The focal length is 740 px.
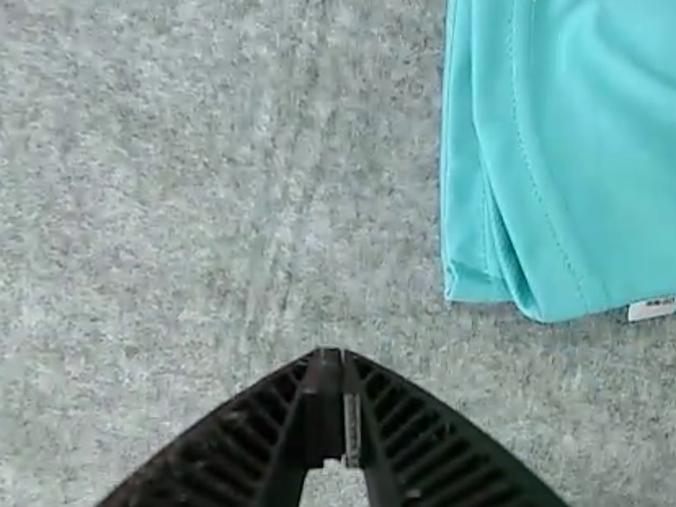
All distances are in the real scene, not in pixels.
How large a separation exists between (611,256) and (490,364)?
4.8 centimetres

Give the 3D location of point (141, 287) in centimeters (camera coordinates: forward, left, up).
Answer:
(23.7, 6.2, -1.1)

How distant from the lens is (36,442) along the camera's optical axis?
24.9 centimetres

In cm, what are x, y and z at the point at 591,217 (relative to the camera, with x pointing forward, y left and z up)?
(21.3, -7.4, 1.0)

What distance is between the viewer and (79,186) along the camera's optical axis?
23.4 centimetres

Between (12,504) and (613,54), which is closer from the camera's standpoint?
(613,54)

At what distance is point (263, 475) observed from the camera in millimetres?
100

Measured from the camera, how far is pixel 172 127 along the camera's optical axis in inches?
8.96

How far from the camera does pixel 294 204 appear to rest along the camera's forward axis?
0.23 m

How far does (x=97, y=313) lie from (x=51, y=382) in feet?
0.09

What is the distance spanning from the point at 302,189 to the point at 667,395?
0.415ft

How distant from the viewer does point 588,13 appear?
8.00 inches

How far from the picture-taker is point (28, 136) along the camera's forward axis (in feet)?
0.77

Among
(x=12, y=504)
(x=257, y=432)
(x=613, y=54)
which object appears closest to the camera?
(x=257, y=432)

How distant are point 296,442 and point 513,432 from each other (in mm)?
131

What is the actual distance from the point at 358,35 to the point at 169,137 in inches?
2.57

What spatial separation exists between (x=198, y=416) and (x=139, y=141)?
8.9cm

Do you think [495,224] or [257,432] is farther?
[495,224]

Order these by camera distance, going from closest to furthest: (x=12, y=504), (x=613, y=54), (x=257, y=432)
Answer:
1. (x=257, y=432)
2. (x=613, y=54)
3. (x=12, y=504)

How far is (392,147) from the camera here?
0.22 m

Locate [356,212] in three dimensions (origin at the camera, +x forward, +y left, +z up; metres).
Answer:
(0.224, -0.006, 0.012)

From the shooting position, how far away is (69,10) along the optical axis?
0.743 feet

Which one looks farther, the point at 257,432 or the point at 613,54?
the point at 613,54
